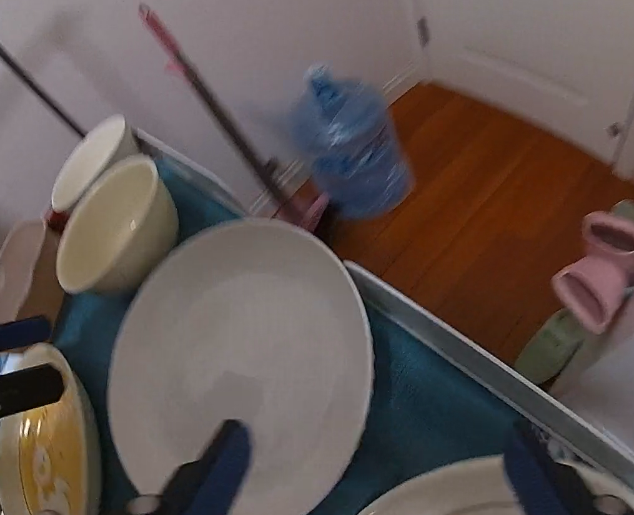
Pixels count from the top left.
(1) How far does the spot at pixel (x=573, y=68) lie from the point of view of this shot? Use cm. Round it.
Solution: about 81 centimetres
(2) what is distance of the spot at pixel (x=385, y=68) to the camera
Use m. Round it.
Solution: about 1.24 metres
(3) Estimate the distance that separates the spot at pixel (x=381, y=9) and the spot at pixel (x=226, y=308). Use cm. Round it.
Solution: about 122 centimetres
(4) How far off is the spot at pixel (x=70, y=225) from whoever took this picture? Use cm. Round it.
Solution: about 28 centimetres
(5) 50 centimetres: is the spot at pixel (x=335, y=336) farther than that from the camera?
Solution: no
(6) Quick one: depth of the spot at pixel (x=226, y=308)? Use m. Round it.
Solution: about 0.23 metres
